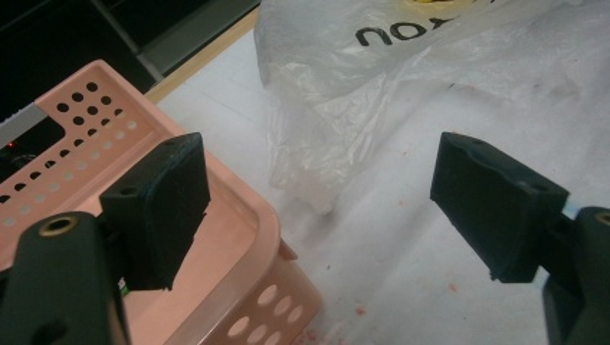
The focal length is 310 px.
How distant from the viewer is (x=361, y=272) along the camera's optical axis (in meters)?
0.166

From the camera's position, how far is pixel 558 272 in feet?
0.223

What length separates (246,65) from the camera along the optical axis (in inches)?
13.90

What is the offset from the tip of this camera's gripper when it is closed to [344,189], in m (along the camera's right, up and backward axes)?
(0.021, -0.015, -0.095)

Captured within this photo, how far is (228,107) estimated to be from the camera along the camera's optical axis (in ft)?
1.025

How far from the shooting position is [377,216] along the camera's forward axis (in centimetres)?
18.3

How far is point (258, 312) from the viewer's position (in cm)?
11.8

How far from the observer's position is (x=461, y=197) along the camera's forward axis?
3.69 inches

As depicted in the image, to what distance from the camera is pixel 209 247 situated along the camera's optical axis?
0.684 feet

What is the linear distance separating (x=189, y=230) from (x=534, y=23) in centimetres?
28.3

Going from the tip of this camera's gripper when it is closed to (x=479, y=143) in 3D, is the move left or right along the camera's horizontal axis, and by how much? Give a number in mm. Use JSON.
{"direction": "right", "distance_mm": 49}

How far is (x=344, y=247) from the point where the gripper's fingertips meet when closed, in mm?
87

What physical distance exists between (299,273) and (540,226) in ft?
0.289

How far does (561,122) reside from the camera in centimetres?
17.8

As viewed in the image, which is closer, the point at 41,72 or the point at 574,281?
the point at 574,281

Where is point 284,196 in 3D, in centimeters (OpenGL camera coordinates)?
(-1.5, -1.6, -21.6)

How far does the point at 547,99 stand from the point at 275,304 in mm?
200

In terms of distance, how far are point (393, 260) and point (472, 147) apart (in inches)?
3.54

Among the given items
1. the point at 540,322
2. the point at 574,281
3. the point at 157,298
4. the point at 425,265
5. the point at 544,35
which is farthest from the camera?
the point at 544,35

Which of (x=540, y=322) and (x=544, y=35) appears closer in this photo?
(x=540, y=322)

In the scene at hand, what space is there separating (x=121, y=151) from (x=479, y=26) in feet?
1.116

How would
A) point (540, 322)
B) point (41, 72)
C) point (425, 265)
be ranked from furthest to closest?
1. point (41, 72)
2. point (425, 265)
3. point (540, 322)

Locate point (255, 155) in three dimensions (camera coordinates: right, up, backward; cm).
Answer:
(-4.1, 1.4, -25.3)

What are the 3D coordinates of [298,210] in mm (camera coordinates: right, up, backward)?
(-5, -25, -205)

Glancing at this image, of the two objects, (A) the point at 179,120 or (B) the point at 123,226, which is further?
(A) the point at 179,120

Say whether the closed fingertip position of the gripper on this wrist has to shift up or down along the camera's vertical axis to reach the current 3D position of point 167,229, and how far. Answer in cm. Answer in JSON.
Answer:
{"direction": "down", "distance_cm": 1.9}

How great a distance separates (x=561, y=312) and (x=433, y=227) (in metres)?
0.102
